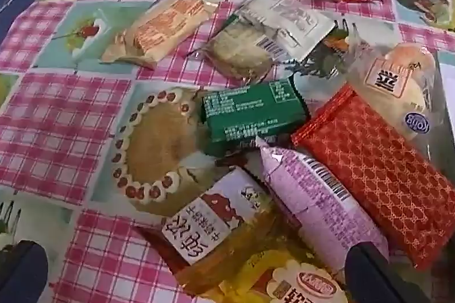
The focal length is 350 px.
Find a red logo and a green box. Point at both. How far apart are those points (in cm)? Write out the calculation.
Red logo: at (311, 281), depth ~ 15.3 cm
Green box: at (270, 110), depth ~ 24.1 cm
Gap across the image ~ 8.9 cm
Depth gap = 24.1 - 15.3 = 8.8 cm
Distance = sqrt(gap across the image**2 + depth gap**2) = sqrt(8.9**2 + 8.8**2) = 12.5 cm
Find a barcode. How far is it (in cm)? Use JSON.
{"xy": [317, 167], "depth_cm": 17.9}
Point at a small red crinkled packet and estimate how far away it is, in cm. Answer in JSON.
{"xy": [413, 204], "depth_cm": 18.0}
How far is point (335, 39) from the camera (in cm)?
30.7
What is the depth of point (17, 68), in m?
0.339
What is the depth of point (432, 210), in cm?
17.4
